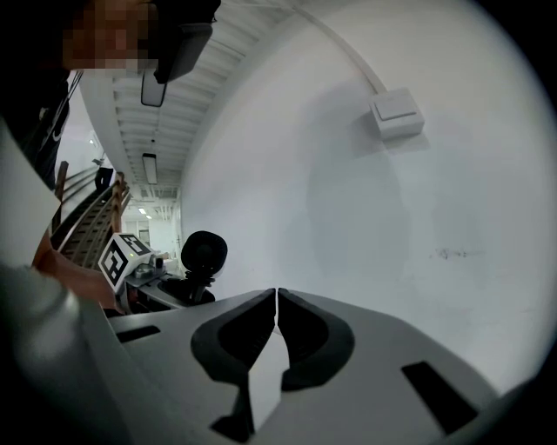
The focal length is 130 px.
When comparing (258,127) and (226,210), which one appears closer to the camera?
(258,127)

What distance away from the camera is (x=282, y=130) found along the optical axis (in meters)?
0.38

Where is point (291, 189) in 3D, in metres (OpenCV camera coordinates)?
(0.036, -0.094, 0.367)

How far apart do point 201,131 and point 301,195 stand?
166.7cm

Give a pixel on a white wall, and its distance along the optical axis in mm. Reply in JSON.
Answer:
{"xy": [348, 217], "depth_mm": 261}

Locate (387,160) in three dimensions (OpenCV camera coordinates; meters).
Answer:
(0.208, -0.120, 0.196)

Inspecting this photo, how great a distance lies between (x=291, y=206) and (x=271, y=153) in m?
0.21

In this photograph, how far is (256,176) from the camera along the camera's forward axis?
0.48 metres

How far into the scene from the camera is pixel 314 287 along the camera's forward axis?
1.060ft

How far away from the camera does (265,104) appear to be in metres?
0.43

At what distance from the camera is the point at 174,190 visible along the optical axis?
3.17 metres

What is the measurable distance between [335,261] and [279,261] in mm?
185

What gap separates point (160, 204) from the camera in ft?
11.41

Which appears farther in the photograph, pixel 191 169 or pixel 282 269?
pixel 191 169

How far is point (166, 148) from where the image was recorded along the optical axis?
163.5cm

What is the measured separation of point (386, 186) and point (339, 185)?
0.10 metres

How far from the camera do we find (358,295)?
242 mm
